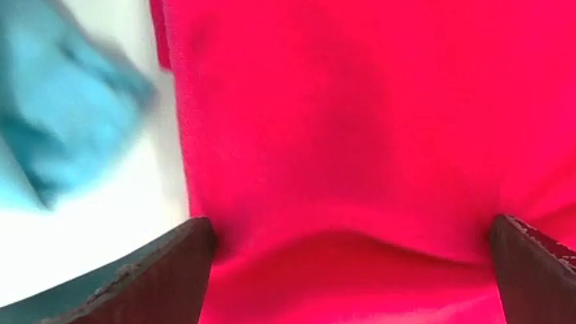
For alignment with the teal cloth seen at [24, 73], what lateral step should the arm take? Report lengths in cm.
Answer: Looks like 9.0 centimeters to the left.
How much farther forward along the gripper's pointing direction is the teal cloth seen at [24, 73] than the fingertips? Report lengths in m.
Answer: Close to 0.027 meters.
